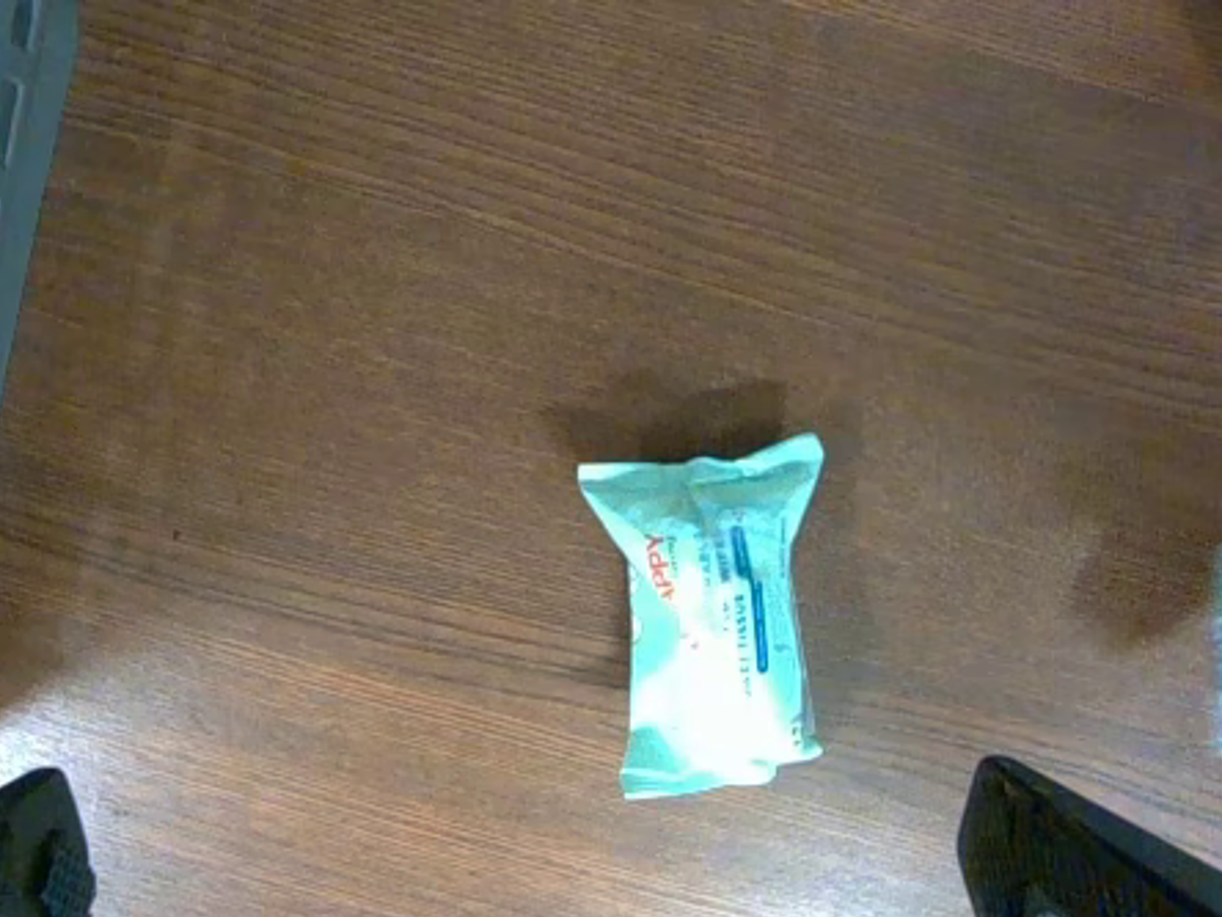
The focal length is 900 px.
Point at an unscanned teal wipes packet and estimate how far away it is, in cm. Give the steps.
Pixel: (700, 519)
Edge pixels: (699, 458), (743, 783)
Size in the image = sqrt((743 - 699)^2 + (783 - 458)^2) = 328 px
Real size ≈ 11.9 cm
Depth = focal length * real size / size in the image = 900 * 11.9 / 328 = 32.7 cm
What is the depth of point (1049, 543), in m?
0.338
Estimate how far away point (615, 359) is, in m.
0.338
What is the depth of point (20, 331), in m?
0.344
